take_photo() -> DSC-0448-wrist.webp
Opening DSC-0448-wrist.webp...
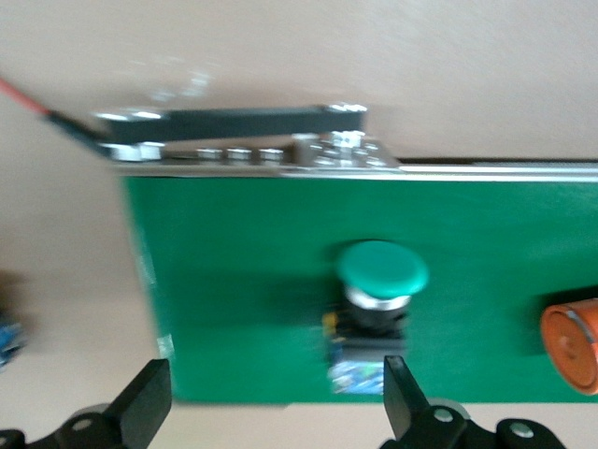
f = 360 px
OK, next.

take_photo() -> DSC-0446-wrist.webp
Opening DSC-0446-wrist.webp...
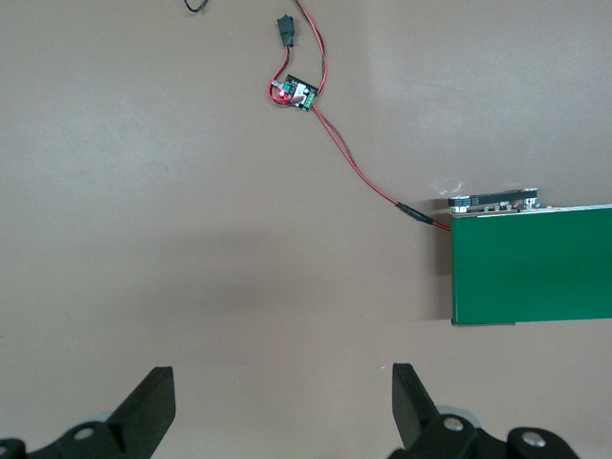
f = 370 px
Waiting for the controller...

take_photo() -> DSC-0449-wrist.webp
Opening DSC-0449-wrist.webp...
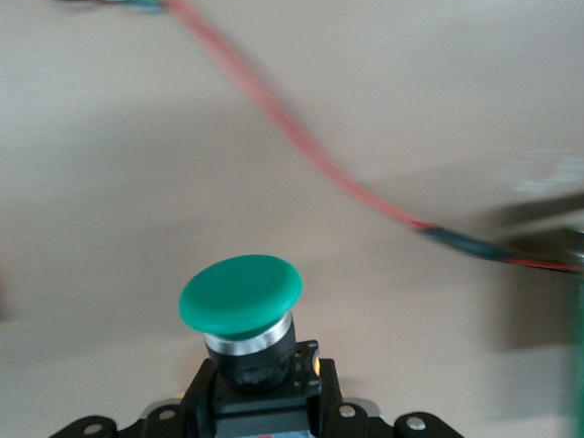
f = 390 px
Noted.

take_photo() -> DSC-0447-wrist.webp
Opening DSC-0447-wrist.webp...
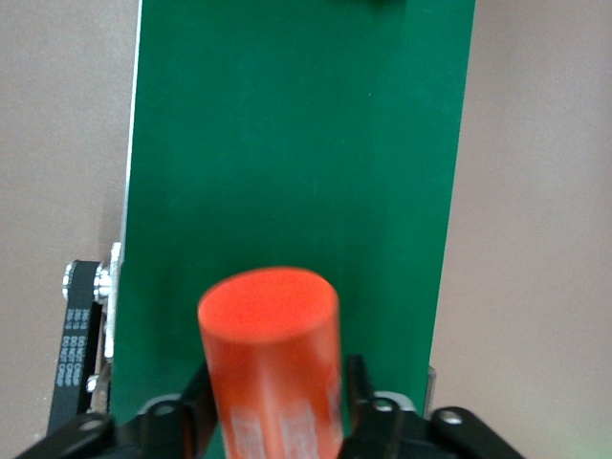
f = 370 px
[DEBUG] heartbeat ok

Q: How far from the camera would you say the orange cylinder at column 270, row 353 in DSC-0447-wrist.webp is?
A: Approximately 10.0cm.
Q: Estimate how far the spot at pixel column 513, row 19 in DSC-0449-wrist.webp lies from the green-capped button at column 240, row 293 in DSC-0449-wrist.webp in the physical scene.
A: ~19.6cm
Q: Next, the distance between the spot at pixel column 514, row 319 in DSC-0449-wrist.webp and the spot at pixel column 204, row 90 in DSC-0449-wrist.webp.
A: roughly 25.1cm
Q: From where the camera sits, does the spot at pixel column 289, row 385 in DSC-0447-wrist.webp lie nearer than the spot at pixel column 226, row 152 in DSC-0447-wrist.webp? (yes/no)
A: Yes.
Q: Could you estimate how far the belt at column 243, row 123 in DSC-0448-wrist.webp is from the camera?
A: Maybe 17.0cm.
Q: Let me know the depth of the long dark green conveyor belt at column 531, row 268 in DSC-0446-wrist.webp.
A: It's about 47.9cm away.
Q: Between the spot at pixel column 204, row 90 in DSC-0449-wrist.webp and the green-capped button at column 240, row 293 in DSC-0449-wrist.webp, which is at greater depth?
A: I'd go with the spot at pixel column 204, row 90 in DSC-0449-wrist.webp.
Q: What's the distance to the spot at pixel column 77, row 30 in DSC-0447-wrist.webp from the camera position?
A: 19.5cm or so.
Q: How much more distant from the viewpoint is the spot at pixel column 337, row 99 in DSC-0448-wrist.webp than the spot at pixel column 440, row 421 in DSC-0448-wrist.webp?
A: Estimated 11.6cm.
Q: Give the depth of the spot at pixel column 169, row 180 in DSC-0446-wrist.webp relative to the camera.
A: Somewhere near 58.0cm.
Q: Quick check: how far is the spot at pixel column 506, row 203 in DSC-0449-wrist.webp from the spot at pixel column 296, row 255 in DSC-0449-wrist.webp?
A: I get 13.3cm.
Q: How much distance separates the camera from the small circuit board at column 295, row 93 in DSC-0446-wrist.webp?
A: The small circuit board at column 295, row 93 in DSC-0446-wrist.webp sits about 52.4cm away.
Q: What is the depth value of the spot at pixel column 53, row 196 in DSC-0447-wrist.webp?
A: Somewhere near 19.8cm.
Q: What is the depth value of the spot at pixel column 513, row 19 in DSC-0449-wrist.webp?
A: Approximately 20.0cm.
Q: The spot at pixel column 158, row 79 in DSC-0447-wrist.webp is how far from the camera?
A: About 14.4cm.
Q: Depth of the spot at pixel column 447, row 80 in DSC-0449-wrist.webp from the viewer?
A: Approximately 21.1cm.
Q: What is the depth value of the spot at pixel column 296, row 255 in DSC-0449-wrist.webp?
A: About 25.1cm.
